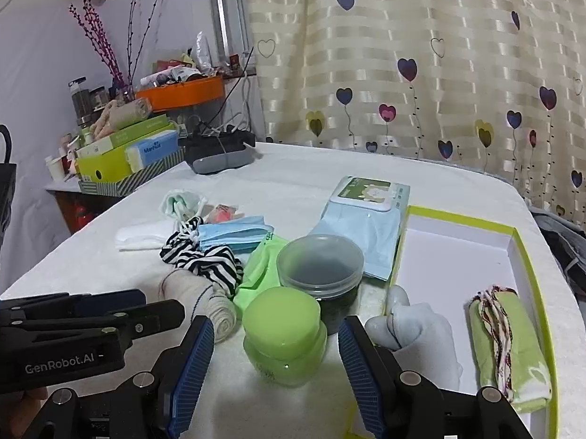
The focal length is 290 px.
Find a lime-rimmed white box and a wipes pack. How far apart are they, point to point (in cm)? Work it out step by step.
Lime-rimmed white box: at (449, 257), depth: about 29.0 cm
Wipes pack: at (365, 211), depth: about 26.7 cm
Difference in the image plane: about 12.3 cm
Depth difference = 29.0 - 26.7 = 2.3 cm
Distance = sqrt(difference in the image plane^2 + depth difference^2) = sqrt(12.3^2 + 2.3^2) = 12.5 cm
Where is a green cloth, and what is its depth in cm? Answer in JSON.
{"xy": [260, 270], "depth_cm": 27.9}
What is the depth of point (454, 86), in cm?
53.3
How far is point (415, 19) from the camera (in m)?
0.47
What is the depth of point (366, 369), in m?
0.08
